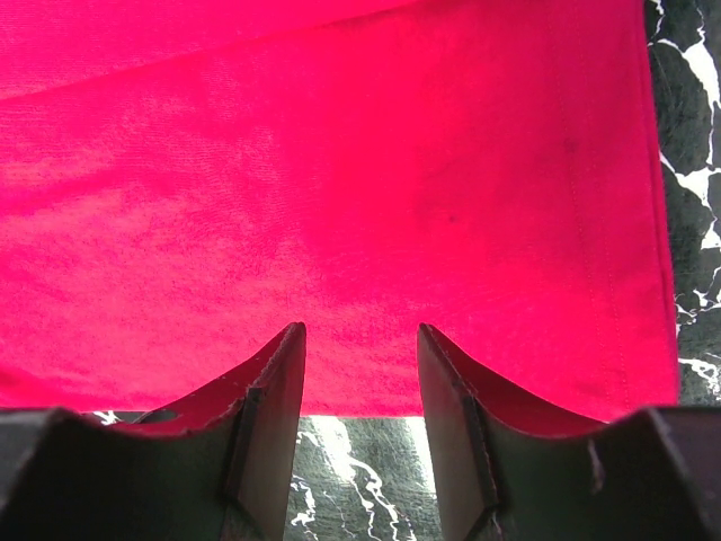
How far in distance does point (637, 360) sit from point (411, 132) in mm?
116

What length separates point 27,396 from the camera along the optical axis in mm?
314

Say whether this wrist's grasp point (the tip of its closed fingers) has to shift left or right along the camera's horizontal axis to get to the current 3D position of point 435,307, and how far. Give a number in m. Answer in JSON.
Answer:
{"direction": "right", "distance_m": 0.030}

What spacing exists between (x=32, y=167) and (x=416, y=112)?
0.179 meters

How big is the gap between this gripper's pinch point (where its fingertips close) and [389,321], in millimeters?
40

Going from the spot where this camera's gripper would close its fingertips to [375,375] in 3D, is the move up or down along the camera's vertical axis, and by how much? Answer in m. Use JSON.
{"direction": "down", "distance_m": 0.027}

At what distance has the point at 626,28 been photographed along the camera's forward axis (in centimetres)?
11.5

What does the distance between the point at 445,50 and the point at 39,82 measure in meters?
0.163

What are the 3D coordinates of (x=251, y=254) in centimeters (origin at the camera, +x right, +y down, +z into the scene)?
(-4.9, -0.9, 19.0)

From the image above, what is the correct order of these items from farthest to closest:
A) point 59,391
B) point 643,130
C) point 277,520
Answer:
1. point 59,391
2. point 643,130
3. point 277,520

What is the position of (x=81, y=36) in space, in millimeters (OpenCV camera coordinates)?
(-105, -89, 162)

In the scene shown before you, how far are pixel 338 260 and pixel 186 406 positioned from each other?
105mm

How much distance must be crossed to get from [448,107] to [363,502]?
0.227m

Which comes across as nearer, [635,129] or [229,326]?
[635,129]

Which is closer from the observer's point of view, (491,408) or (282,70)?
(491,408)

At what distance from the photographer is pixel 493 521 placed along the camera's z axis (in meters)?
0.068

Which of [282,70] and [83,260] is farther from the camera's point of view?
[83,260]

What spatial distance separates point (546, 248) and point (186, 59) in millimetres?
143

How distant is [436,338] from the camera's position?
0.126 m

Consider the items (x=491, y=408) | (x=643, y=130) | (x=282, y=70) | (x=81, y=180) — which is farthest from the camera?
(x=81, y=180)

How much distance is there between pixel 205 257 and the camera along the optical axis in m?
0.198

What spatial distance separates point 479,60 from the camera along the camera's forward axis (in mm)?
129

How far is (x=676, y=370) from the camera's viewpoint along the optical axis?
16.0 centimetres

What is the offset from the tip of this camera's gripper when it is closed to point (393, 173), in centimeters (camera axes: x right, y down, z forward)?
(1.2, -5.5, 0.5)

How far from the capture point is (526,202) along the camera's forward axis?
14.6 cm

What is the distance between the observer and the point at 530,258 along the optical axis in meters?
0.155

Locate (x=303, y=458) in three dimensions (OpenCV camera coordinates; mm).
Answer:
(-36, 107, 257)
